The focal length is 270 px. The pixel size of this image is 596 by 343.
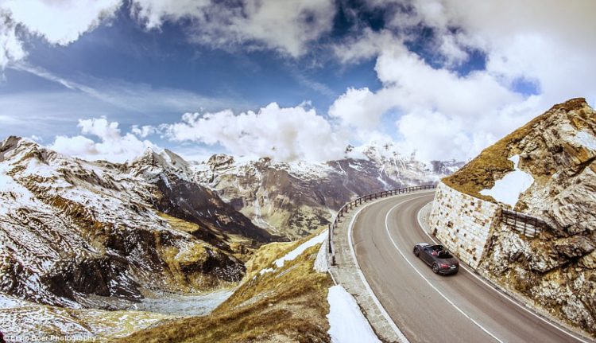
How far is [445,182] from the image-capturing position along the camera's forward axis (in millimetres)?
36625

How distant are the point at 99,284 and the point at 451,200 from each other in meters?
81.7

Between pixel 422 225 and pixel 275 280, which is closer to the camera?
pixel 275 280

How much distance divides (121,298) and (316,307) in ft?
240

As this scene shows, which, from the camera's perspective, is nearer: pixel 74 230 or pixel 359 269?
pixel 359 269

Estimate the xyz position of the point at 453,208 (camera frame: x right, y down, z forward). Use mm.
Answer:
(18595, 4375, 31781)

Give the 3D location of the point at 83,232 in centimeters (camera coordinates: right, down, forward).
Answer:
(-6370, 1813, 7869)

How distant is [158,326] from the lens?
2125 centimetres

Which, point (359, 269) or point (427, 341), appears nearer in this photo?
point (427, 341)

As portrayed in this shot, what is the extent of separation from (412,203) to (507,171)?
23.4 m

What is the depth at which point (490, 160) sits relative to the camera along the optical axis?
34625mm

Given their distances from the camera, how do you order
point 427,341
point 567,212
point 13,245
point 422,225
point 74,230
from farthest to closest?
point 74,230 → point 13,245 → point 422,225 → point 567,212 → point 427,341

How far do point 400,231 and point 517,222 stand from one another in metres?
13.1

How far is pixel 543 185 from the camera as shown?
2723cm

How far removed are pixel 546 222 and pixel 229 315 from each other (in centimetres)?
2657

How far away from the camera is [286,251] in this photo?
46281mm

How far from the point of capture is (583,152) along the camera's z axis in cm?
2425

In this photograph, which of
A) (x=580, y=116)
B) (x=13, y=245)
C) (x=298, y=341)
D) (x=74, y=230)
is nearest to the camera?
(x=298, y=341)

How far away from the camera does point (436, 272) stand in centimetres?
2364

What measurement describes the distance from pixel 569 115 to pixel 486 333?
25.8 m

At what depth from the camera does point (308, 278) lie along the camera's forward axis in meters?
22.7

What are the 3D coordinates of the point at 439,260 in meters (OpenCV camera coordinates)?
(12.65, 7.94, 23.69)

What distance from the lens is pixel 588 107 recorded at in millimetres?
27688
